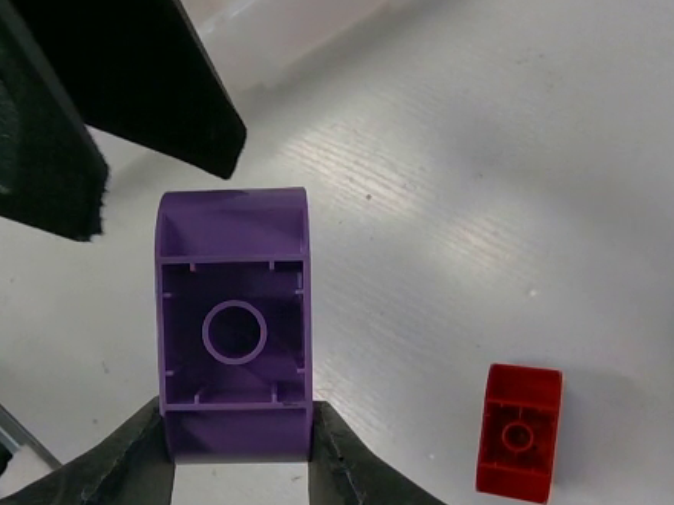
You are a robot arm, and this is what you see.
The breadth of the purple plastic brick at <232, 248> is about 31 mm.
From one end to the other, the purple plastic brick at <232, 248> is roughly 56 mm.
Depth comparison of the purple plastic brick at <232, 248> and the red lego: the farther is the red lego.
